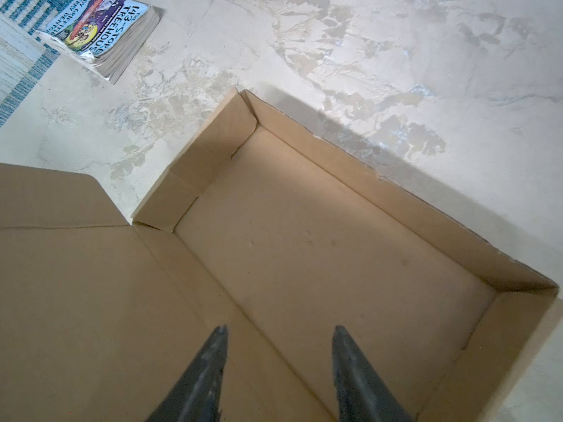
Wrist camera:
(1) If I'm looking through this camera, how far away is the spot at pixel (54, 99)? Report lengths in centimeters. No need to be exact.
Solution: The camera is 41 cm from the spot at pixel (54, 99).
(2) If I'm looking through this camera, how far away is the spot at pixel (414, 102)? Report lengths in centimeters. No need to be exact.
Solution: The camera is 24 cm from the spot at pixel (414, 102).
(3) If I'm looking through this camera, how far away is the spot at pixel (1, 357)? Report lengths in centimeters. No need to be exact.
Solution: The camera is 9 cm from the spot at pixel (1, 357).
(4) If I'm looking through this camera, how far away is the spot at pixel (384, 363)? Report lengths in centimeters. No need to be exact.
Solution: The camera is 19 cm from the spot at pixel (384, 363).
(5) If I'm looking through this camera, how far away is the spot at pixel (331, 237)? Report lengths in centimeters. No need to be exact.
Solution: The camera is 23 cm from the spot at pixel (331, 237).
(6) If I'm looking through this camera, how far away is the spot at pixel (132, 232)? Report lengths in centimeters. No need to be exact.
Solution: The camera is 21 cm from the spot at pixel (132, 232).
